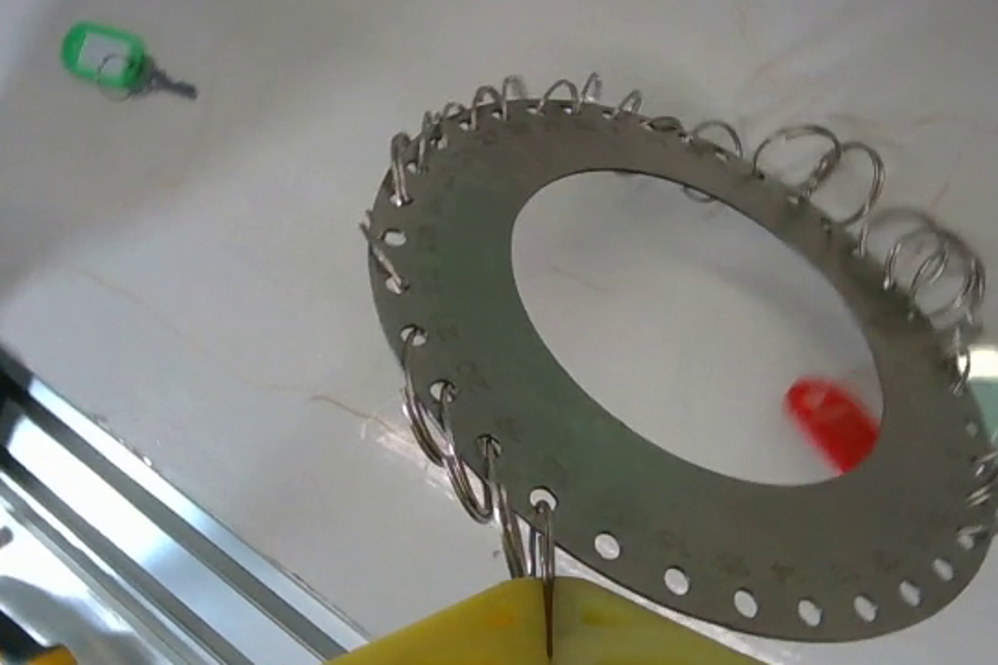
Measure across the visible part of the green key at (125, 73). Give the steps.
Real size ≈ 2.4 cm
Edge pixels: (115, 95), (142, 42)
Apparent size = √((142 − 115)² + (95 − 42)²) = 59 px
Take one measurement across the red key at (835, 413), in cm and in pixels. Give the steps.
Real size ≈ 1.5 cm
Edge pixels: (810, 437), (854, 397)
Apparent size = √((854 − 810)² + (437 − 397)²) = 59 px
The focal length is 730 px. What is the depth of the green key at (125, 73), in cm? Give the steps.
Distance = focal length × real size / apparent size = 730 × 2.4 / 59 = 29.7 cm
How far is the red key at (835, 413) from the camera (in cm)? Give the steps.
Distance = focal length × real size / apparent size = 730 × 1.5 / 59 = 18.6 cm
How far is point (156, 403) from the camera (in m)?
0.289
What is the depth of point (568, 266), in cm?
22.6
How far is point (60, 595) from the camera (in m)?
0.309
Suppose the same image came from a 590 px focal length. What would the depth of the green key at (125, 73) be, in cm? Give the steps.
Distance = focal length × real size / apparent size = 590 × 2.4 / 59 = 24.0 cm
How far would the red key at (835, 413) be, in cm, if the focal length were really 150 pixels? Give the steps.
Distance = focal length × real size / apparent size = 150 × 1.5 / 59 = 3.8 cm
